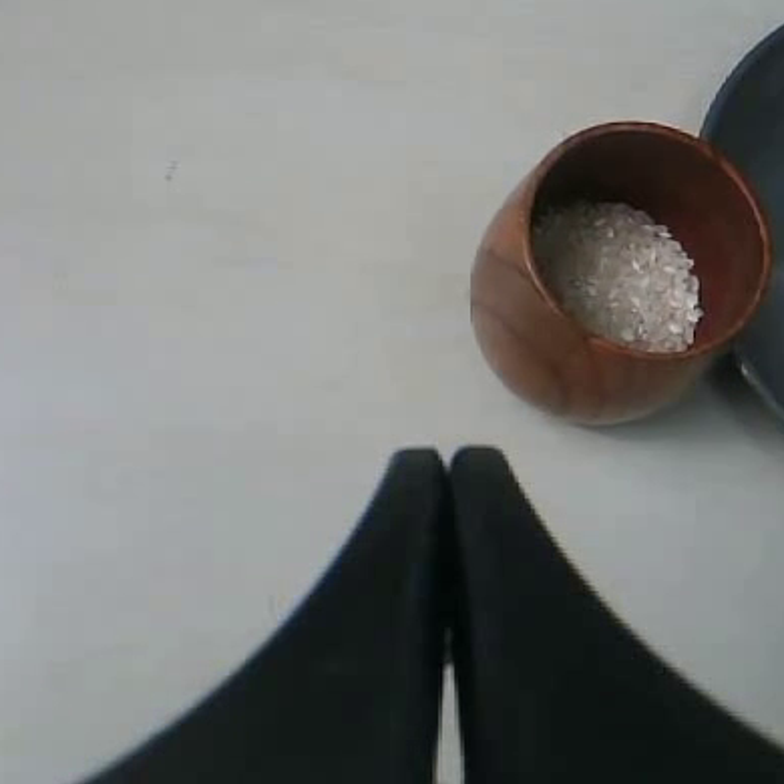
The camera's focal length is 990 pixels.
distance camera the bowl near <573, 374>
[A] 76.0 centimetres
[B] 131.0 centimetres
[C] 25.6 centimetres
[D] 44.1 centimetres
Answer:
[C]
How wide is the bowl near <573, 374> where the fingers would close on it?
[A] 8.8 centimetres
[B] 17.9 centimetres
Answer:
[A]
